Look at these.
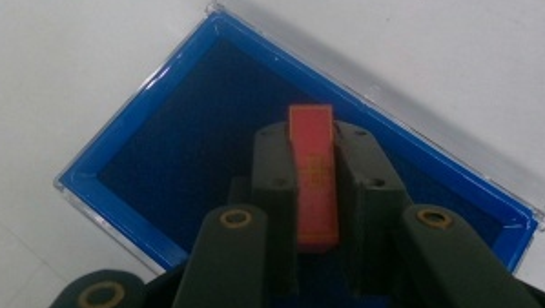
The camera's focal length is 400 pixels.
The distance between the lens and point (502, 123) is 15 centimetres.
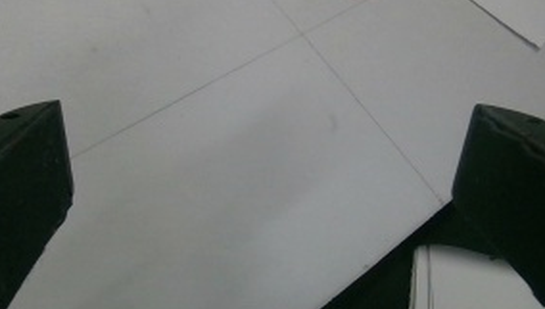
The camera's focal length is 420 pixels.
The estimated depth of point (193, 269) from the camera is 16 centimetres.
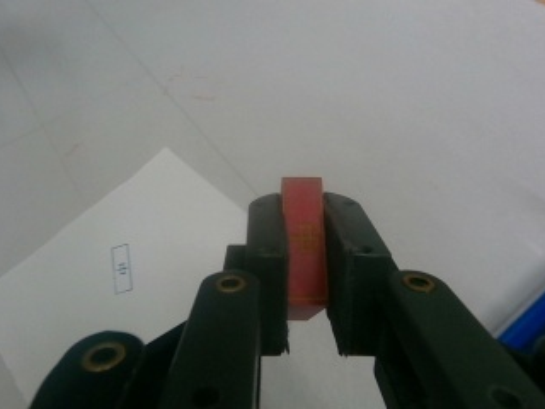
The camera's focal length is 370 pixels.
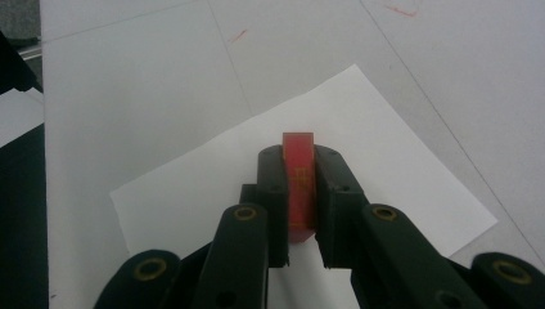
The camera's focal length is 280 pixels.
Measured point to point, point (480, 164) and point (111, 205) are 18 centimetres apart.
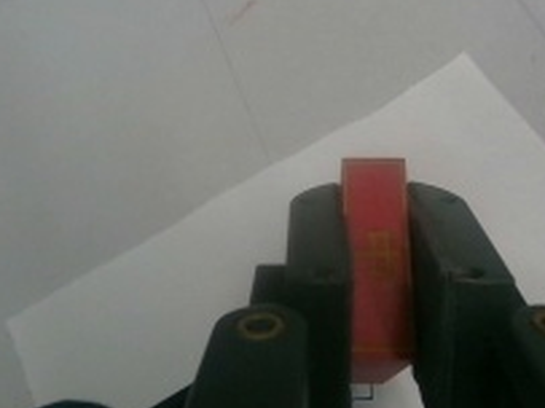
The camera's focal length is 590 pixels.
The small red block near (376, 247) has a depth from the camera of 9 centimetres.
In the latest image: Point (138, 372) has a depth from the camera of 14 centimetres.
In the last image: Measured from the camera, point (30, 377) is 15 centimetres away.
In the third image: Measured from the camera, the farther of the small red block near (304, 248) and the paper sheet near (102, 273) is the paper sheet.
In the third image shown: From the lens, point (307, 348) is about 18 centimetres away.
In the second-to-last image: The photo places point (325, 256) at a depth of 8 centimetres.
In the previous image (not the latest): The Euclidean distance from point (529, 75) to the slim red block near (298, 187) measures 16 centimetres.
